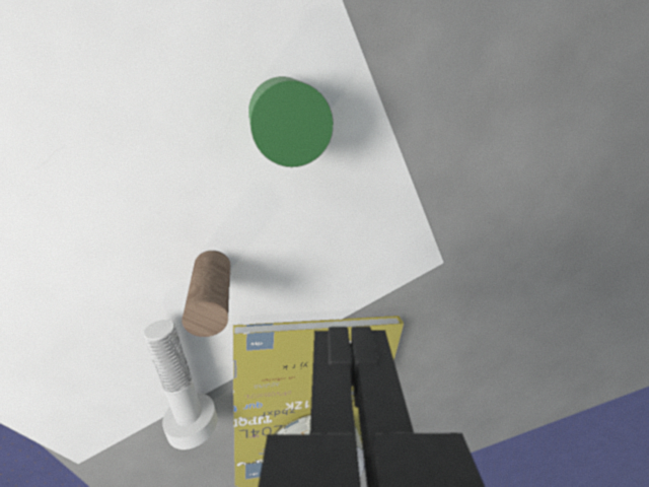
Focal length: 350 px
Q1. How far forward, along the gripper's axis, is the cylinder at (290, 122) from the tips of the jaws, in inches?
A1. Around 2.0 in

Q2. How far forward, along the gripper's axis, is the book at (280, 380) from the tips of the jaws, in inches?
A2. Around 4.0 in

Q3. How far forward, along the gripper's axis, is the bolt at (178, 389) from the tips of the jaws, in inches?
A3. Around 2.7 in

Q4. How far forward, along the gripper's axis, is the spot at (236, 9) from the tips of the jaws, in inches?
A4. Around 3.1 in

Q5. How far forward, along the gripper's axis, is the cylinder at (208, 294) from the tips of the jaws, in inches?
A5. Around 1.6 in

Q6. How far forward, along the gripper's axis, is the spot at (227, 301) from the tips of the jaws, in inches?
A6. Around 1.9 in

